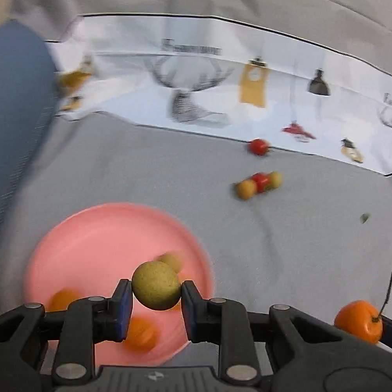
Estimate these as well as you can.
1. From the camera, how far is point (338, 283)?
roughly 36.4 cm
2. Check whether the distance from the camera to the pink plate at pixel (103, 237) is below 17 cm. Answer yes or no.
no
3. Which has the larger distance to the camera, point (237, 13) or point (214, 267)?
point (237, 13)
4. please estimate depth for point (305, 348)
roughly 6.7 cm
